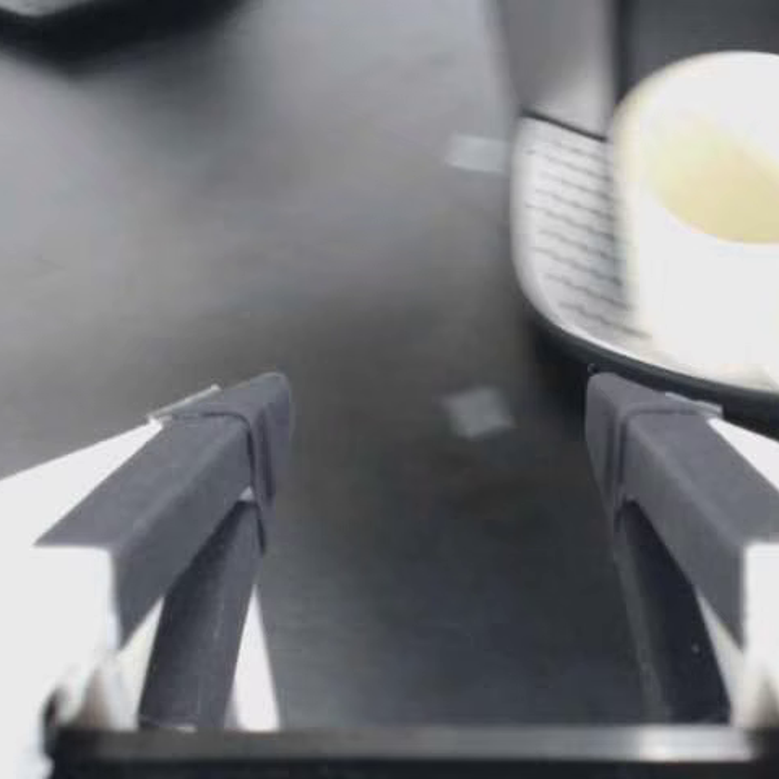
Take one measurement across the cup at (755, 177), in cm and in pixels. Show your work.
Real size: about 11.1 cm
Endpoints: (726, 381), (774, 55)
Size in the image = sqrt((774 - 726)^2 + (381 - 55)^2) = 330 px
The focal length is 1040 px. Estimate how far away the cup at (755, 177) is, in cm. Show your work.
Distance = focal length * real size / size in the image = 1040 * 11.1 / 330 = 35.0 cm
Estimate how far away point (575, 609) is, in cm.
37.0
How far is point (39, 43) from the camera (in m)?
0.562
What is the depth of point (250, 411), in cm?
10.8
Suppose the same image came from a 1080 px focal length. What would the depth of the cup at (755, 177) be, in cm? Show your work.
Distance = focal length * real size / size in the image = 1080 * 11.1 / 330 = 36.3 cm
